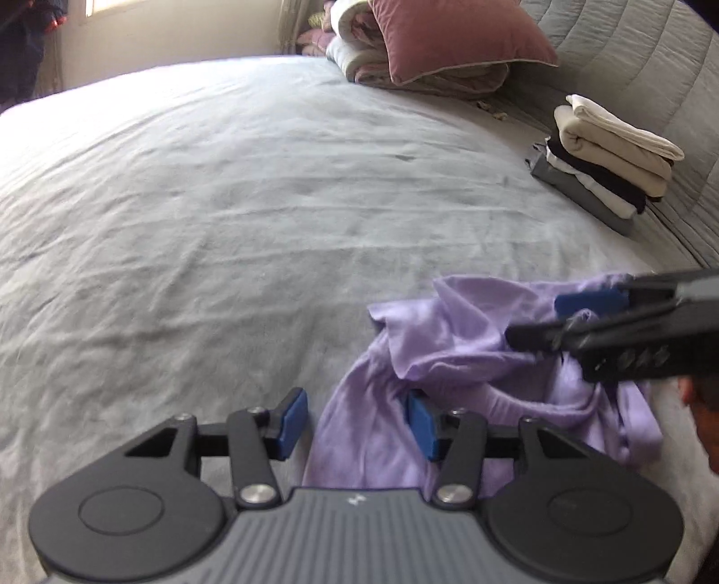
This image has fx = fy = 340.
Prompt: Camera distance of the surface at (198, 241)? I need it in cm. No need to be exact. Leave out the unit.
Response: 23

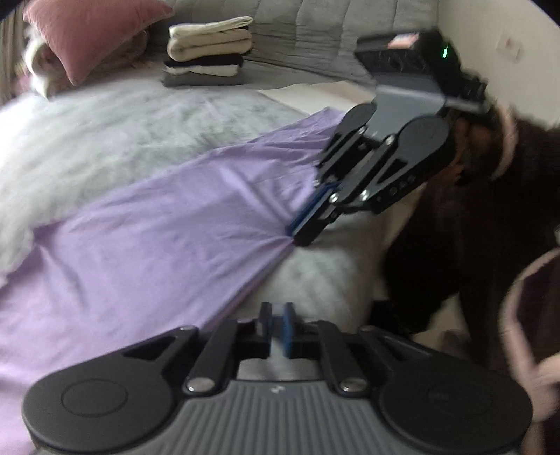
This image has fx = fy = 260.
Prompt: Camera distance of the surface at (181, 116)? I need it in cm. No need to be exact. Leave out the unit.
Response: 38

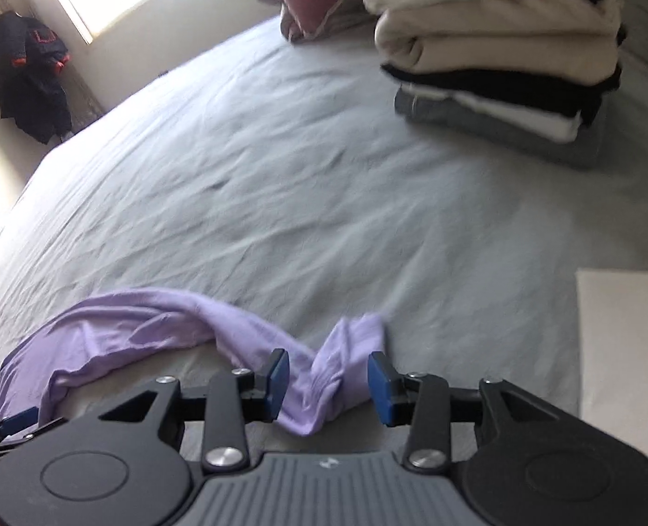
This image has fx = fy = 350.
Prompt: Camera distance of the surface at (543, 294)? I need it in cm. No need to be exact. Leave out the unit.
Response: 18

